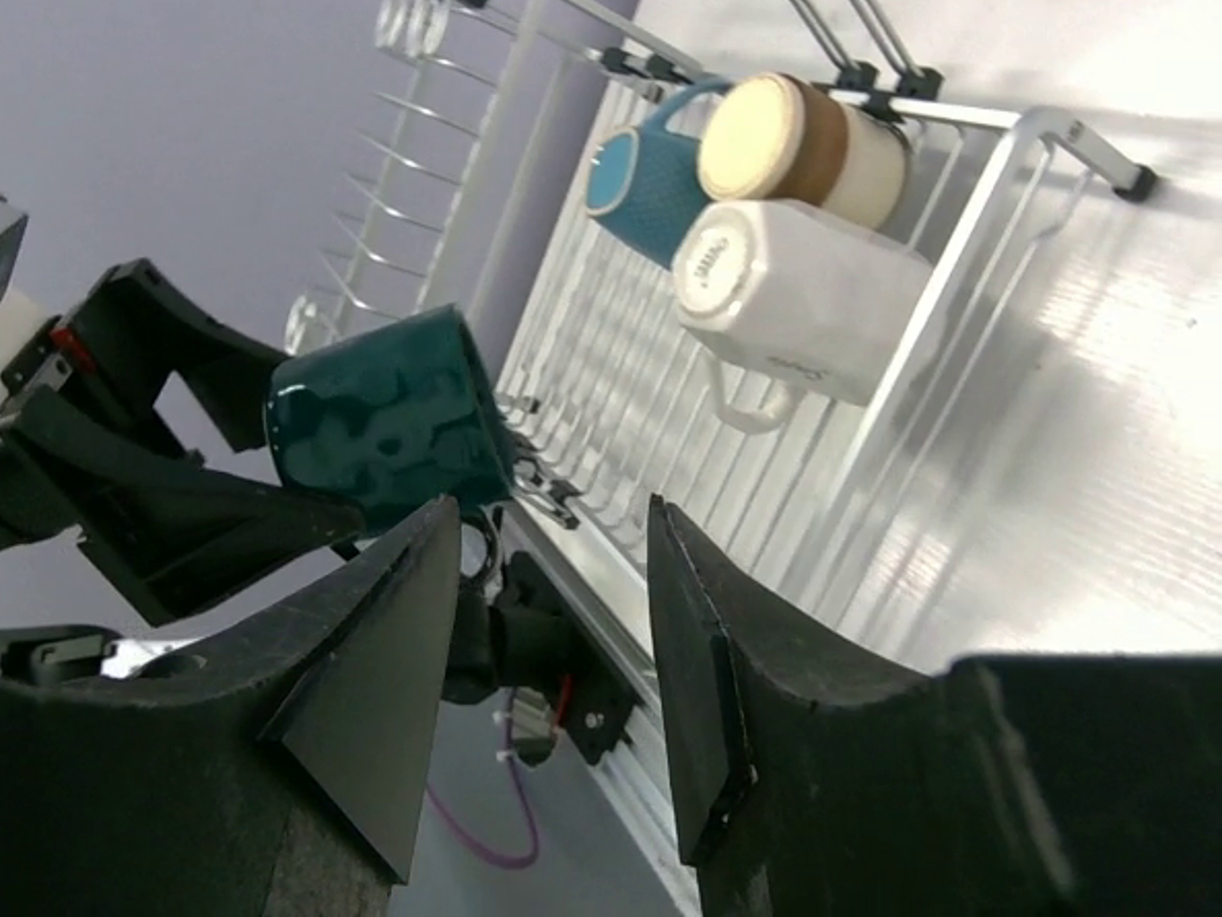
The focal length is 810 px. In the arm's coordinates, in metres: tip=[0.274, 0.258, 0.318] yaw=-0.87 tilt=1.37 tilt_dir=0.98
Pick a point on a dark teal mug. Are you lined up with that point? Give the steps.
Dark teal mug: pixel (382, 421)
Going straight down, the gripper lands at: (1208, 621)
Offset right in the image ≈ -0.170 m
Offset up in the image ≈ 0.075 m
Image right, in the arm's axes = (cos(yaw), sin(yaw)) = (cos(-0.87), sin(-0.87)) = (0.645, -0.764)
Image up, in the arm's axes = (-sin(yaw), cos(yaw)) = (0.764, 0.645)
Move = offset right · image right + offset up · image up = -0.170 · (0.645, -0.764) + 0.075 · (0.764, 0.645) = (-0.052, 0.178) m
Goal = tip + move = (0.274, 0.258) + (-0.052, 0.178) = (0.222, 0.436) m
Distance to move = √((-0.052)² + 0.178²) = 0.185 m
Lined up (within 0.02 m)? 0.185 ≥ 0.02, so no
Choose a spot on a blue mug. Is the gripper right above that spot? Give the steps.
Blue mug: pixel (648, 196)
Going straight down, the gripper lands at: (1208, 621)
Offset right in the image ≈ -0.157 m
Offset up in the image ≈ 0.228 m
Image right, in the arm's axes = (cos(yaw), sin(yaw)) = (cos(-0.87), sin(-0.87)) = (0.645, -0.764)
Image up, in the arm's axes = (-sin(yaw), cos(yaw)) = (0.764, 0.645)
Move = offset right · image right + offset up · image up = -0.157 · (0.645, -0.764) + 0.228 · (0.764, 0.645) = (0.073, 0.267) m
Goal = tip + move = (0.274, 0.258) + (0.073, 0.267) = (0.347, 0.525) m
Distance to move = √(0.073² + 0.267²) = 0.277 m
Lined up (within 0.02 m)? 0.277 ≥ 0.02, so no
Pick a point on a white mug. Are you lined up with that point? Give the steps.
White mug: pixel (798, 297)
Going straight down, the gripper lands at: (1208, 621)
Offset right in the image ≈ -0.068 m
Offset up in the image ≈ 0.128 m
Image right, in the arm's axes = (cos(yaw), sin(yaw)) = (cos(-0.87), sin(-0.87)) = (0.645, -0.764)
Image up, in the arm's axes = (-sin(yaw), cos(yaw)) = (0.764, 0.645)
Move = offset right · image right + offset up · image up = -0.068 · (0.645, -0.764) + 0.128 · (0.764, 0.645) = (0.054, 0.135) m
Goal = tip + move = (0.274, 0.258) + (0.054, 0.135) = (0.328, 0.393) m
Distance to move = √(0.054² + 0.135²) = 0.145 m
Lined up (within 0.02 m)? 0.145 ≥ 0.02, so no
